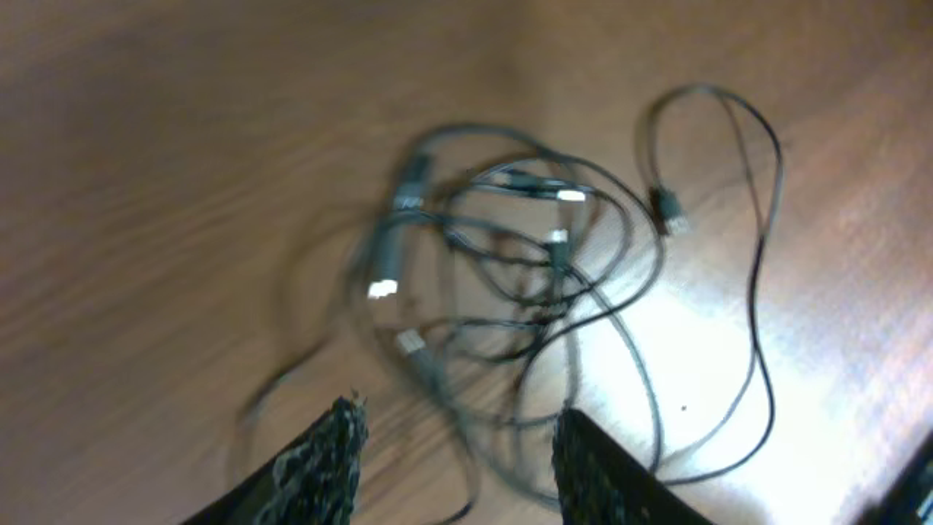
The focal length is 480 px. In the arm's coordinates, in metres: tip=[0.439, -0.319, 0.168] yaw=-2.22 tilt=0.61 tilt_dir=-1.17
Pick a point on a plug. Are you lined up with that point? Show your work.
Plug: at (672, 220)
Going straight down, the gripper lands at: (360, 342)
Error right in the picture ≈ 0.214 m
Error up in the picture ≈ 0.080 m
Picture right, in the arm's axes = (cos(yaw), sin(yaw)) = (cos(-2.22), sin(-2.22)) = (-0.605, -0.797)
Picture up, in the arm's axes = (-sin(yaw), cos(yaw)) = (0.797, -0.605)
Move = error right × picture right + error up × picture up = 0.214 × (-0.605, -0.797) + 0.080 × (0.797, -0.605) = (-0.066, -0.219) m
New position = tip + move = (0.439, -0.319) + (-0.066, -0.219) = (0.373, -0.538) m
Distance to move = √((-0.066)² + (-0.219)²) = 0.229 m
Lined up (within 0.02 m)? 0.229 ≥ 0.02, so no
